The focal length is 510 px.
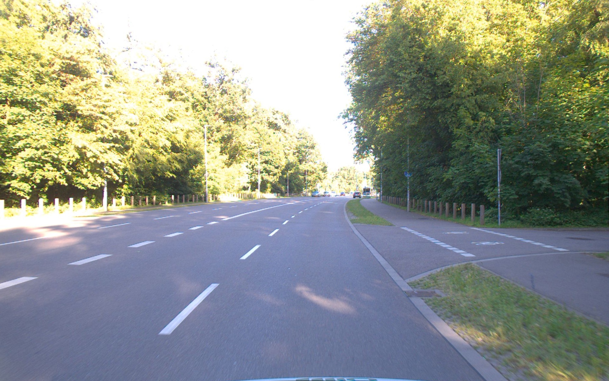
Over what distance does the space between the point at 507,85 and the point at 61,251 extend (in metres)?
25.1

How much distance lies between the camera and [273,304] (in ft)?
22.7

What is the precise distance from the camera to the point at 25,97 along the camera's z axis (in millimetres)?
25825

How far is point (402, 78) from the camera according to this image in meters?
27.2

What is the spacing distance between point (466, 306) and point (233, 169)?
7339 centimetres

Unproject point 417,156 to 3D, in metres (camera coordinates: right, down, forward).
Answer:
(7.49, -2.08, 35.60)

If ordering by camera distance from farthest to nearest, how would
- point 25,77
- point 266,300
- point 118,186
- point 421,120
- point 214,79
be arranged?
point 214,79, point 118,186, point 421,120, point 25,77, point 266,300

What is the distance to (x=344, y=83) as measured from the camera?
76.2m

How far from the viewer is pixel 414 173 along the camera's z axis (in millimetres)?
36523

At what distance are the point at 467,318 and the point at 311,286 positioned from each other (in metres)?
2.79

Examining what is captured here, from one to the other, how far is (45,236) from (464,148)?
2077 centimetres

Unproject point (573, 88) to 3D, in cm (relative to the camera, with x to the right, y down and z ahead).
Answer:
(1118, -398, 2165)

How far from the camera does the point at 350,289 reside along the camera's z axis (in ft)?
26.8

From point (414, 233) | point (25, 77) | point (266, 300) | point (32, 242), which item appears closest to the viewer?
point (266, 300)

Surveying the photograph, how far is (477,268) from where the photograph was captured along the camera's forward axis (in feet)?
33.0

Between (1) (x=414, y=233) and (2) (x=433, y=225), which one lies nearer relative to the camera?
(1) (x=414, y=233)

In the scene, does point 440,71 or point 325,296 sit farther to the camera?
point 440,71

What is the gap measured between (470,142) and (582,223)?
6055 millimetres

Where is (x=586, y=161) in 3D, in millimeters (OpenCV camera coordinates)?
(13439, -1211, 24904)

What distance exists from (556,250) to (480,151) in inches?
568

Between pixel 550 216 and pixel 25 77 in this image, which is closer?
pixel 550 216

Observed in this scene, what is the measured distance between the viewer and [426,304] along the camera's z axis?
713cm

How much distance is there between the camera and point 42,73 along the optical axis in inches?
1054
